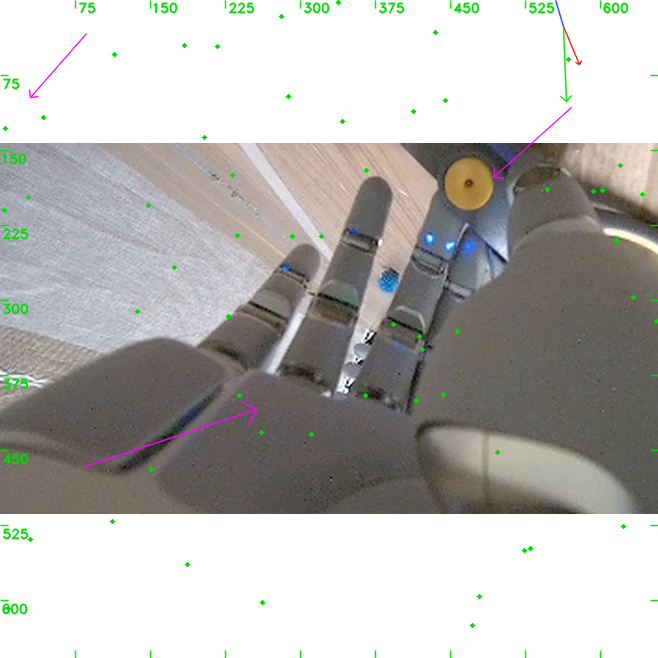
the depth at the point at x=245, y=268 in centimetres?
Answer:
46.3
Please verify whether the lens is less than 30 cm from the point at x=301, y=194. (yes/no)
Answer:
yes
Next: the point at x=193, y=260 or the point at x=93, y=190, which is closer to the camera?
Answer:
point at x=93, y=190
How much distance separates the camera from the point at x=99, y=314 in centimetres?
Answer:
65.7
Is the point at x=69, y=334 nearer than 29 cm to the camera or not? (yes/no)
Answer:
no
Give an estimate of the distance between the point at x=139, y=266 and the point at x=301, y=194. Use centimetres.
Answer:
53.8
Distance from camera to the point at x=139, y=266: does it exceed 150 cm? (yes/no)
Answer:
no
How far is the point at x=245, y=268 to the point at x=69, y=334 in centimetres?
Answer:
30.7
